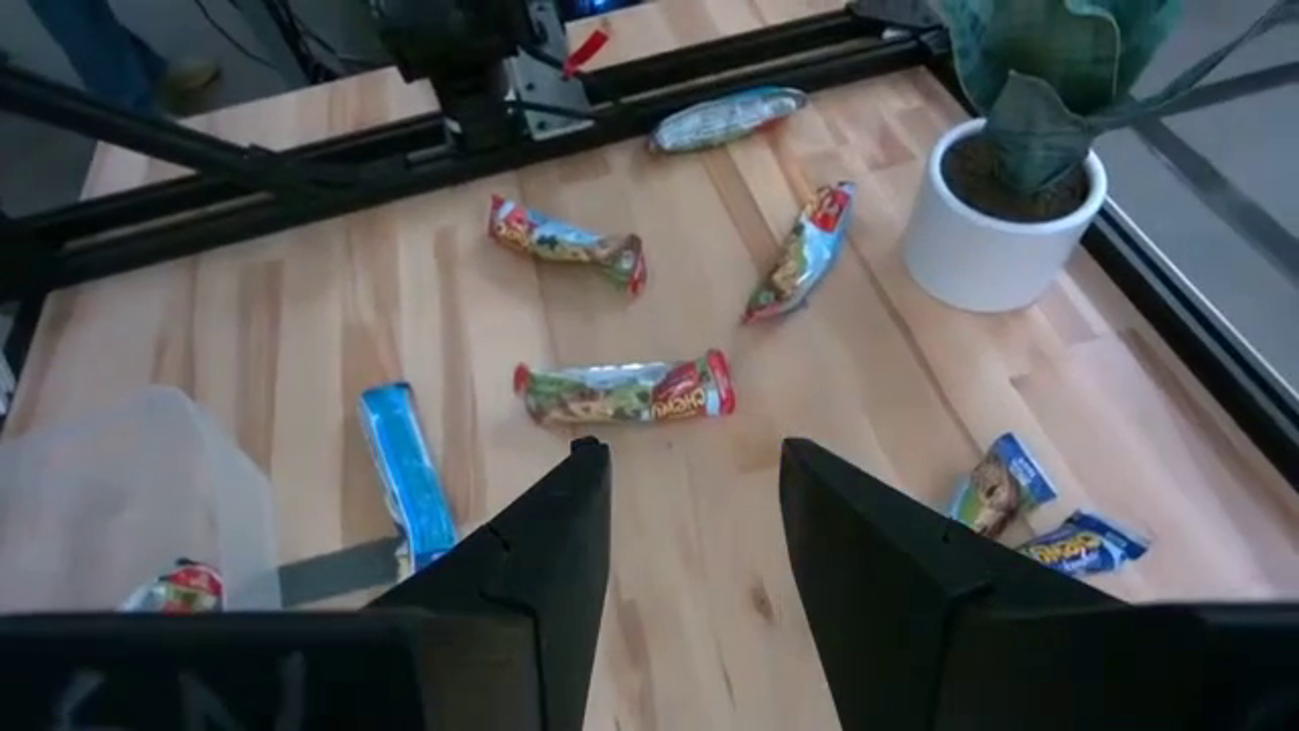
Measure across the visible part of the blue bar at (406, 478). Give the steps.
Actual size ≈ 2.9 cm
Opposite edges: (383, 484), (436, 472)
Size in pixels = √((436 − 383)² + (484 − 472)²) = 54 px
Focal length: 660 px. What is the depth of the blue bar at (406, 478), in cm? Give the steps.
Depth = focal length × actual size / size in pixels = 660 × 2.9 / 54 = 35.4 cm
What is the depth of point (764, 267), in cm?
44.7
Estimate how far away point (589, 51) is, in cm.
54.7
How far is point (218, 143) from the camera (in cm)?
45.8
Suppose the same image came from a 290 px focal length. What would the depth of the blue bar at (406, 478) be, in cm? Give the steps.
Depth = focal length × actual size / size in pixels = 290 × 2.9 / 54 = 15.6 cm
